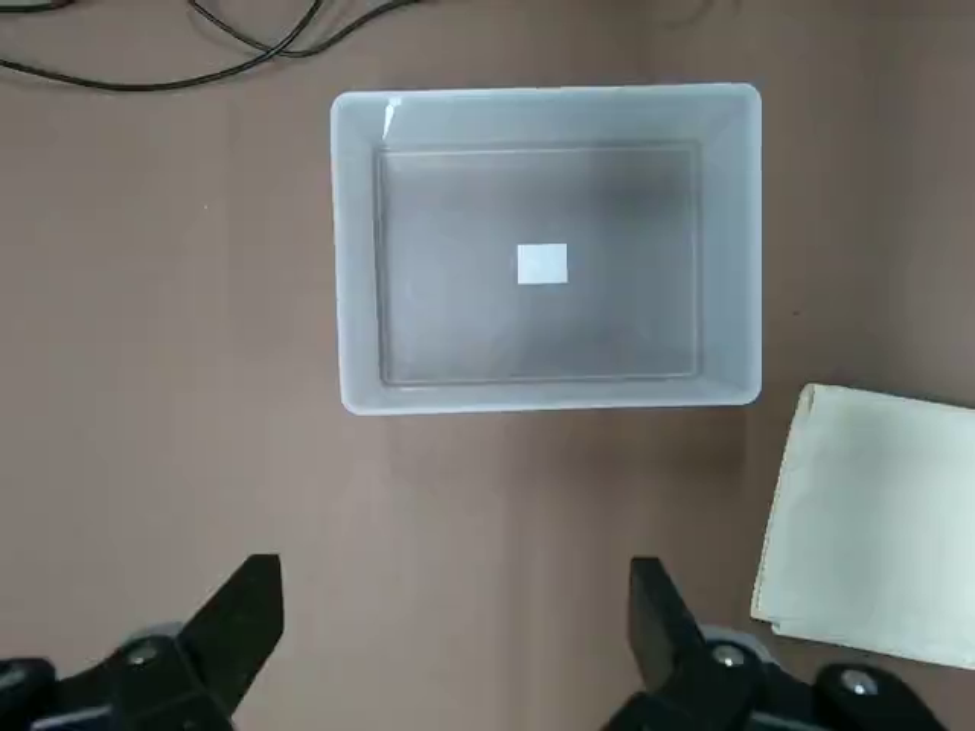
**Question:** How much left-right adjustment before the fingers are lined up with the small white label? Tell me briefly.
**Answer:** Measured left/right from the fingertips, the small white label sits 0.050 meters to the right.

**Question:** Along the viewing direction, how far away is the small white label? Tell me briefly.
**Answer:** The small white label has a depth from the camera of 0.548 meters.

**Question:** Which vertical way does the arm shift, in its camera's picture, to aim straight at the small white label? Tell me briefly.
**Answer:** In the gripper's camera frame, the direction toward the small white label is up.

